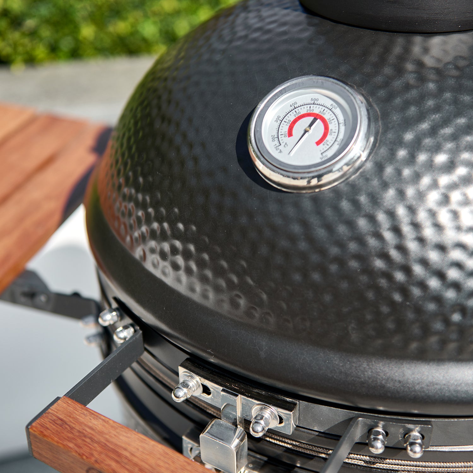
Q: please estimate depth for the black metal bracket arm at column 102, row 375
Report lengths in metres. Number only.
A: 0.553
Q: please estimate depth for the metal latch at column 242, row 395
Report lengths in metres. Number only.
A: 0.535
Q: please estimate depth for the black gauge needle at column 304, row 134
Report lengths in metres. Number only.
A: 0.517
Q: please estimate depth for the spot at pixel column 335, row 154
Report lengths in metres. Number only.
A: 0.505
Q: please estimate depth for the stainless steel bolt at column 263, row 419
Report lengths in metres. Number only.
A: 0.524
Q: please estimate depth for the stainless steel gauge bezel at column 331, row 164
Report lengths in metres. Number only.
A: 0.504
